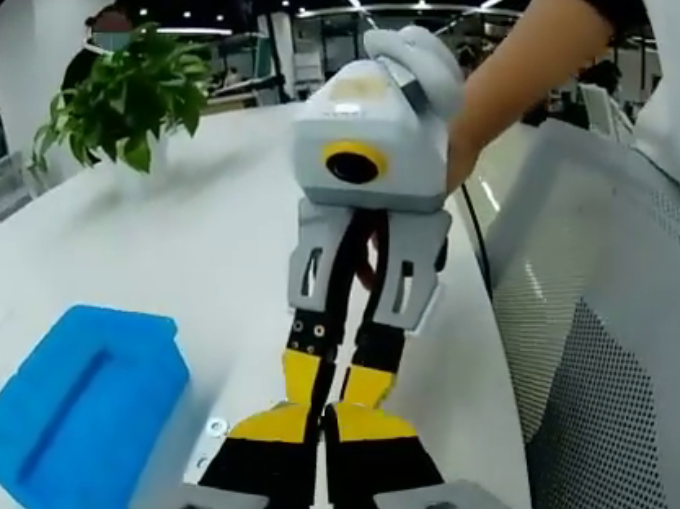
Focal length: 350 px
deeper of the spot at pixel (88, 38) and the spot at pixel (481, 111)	The spot at pixel (88, 38)
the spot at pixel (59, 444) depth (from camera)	16 cm
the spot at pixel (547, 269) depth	29 cm
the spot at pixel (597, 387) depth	17 cm
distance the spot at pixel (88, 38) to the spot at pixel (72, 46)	192 cm
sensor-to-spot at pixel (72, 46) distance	206 cm
